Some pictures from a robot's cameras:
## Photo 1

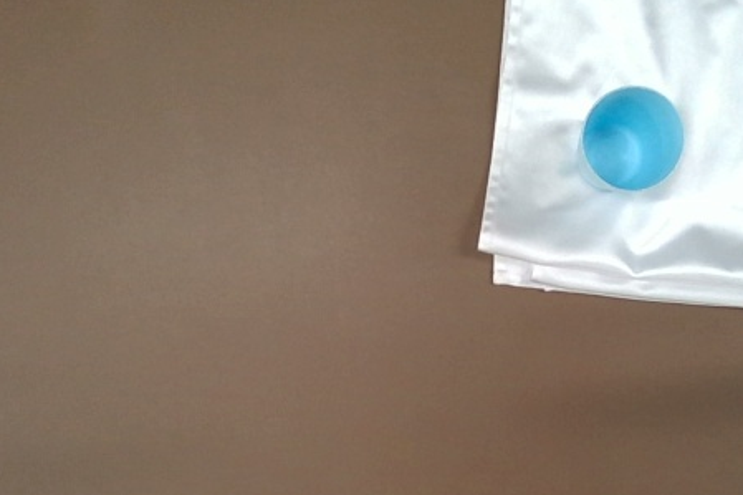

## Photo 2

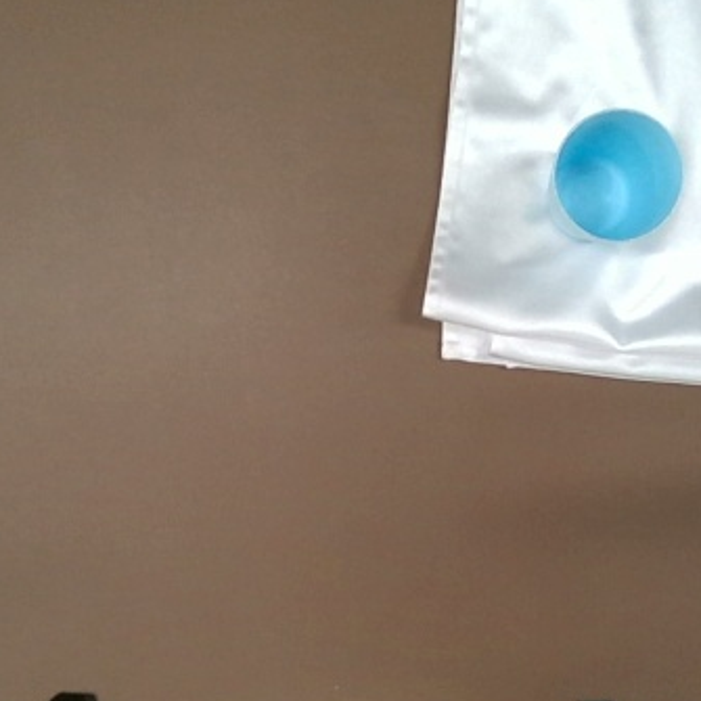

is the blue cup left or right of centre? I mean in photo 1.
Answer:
right
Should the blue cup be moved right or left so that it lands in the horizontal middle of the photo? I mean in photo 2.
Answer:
left
